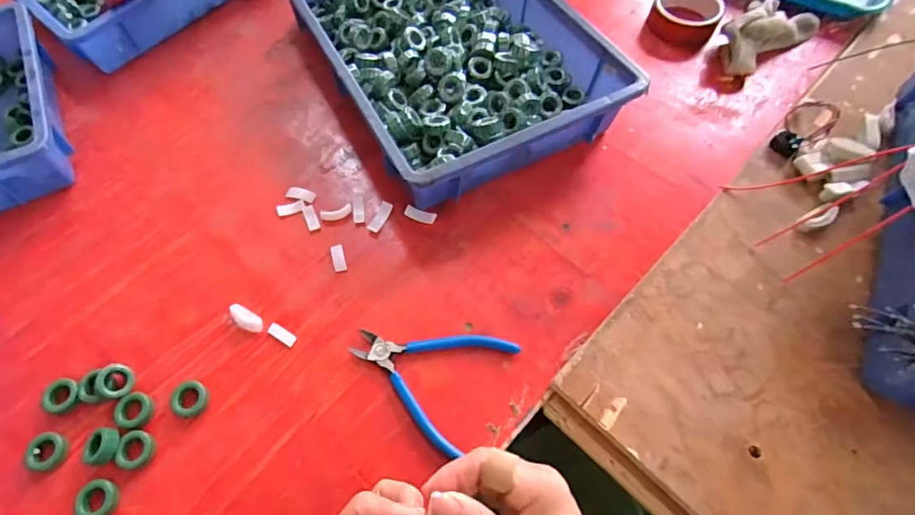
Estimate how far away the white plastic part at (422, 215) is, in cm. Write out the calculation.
Edges: (404, 210), (435, 220)
True size: about 3.6 cm
Size in pixels = sqrt((435 - 404)^2 + (220 - 210)^2) = 33 px
Focal length: about 490 px
Distance = focal length * true size / size in pixels = 490 * 3.6 / 33 = 53.5 cm
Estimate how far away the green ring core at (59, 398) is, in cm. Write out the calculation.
Edges: (41, 396), (78, 396)
True size: about 3.4 cm
Size in pixels = 78 - 41 = 37 px
Distance = focal length * true size / size in pixels = 490 * 3.4 / 37 = 45.0 cm
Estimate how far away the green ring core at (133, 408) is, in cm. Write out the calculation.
Edges: (113, 411), (154, 411)
True size: about 3.6 cm
Size in pixels = 154 - 113 = 41 px
Distance = focal length * true size / size in pixels = 490 * 3.6 / 41 = 43.0 cm
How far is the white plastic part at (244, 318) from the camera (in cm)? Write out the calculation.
Edges: (228, 309), (262, 329)
True size: about 3.9 cm
Size in pixels = sqrt((262 - 228)^2 + (329 - 309)^2) = 39 px
Distance = focal length * true size / size in pixels = 490 * 3.9 / 39 = 49.0 cm
